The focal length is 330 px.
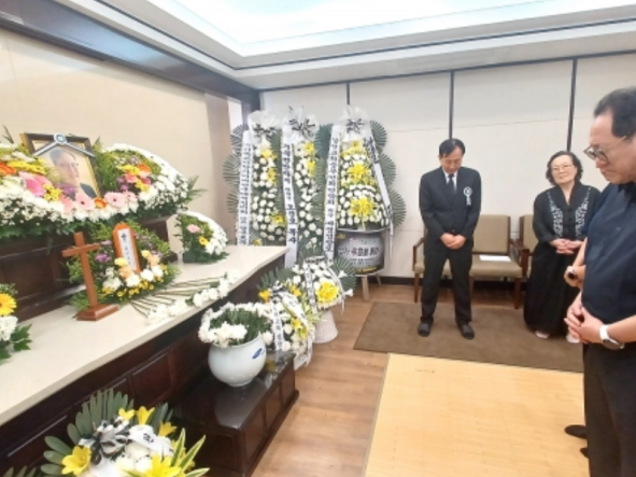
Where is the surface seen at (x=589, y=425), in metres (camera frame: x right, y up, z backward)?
(1.06, -0.73, -1.21)

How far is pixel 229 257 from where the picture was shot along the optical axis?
245 cm

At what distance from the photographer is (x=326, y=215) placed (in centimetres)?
341

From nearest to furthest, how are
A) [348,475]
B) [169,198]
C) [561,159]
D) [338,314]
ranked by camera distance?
[348,475] → [169,198] → [561,159] → [338,314]

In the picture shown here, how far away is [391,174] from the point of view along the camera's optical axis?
374 cm

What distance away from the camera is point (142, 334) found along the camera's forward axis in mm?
1323

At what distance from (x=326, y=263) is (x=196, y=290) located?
124 centimetres

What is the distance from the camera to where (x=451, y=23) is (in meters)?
2.63

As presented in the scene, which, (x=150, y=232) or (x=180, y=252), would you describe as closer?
(x=150, y=232)

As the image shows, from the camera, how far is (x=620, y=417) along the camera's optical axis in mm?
1015

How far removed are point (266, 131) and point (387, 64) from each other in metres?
1.41

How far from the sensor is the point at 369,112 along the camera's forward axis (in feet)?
12.7

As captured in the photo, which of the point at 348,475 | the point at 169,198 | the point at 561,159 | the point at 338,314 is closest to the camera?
the point at 348,475

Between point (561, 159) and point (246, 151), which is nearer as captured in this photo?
point (561, 159)

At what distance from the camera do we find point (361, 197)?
3.42m

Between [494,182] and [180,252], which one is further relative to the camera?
[494,182]

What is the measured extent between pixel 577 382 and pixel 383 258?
2.06 meters

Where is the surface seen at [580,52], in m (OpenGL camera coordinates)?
(2.54, 1.80, -3.01)

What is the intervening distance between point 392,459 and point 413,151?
314cm

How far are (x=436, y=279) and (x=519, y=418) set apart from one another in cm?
115

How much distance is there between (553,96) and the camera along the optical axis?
327 cm

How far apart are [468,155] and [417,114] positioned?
0.76 m

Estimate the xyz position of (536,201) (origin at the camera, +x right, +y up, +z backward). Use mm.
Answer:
(1804, 302, -2591)
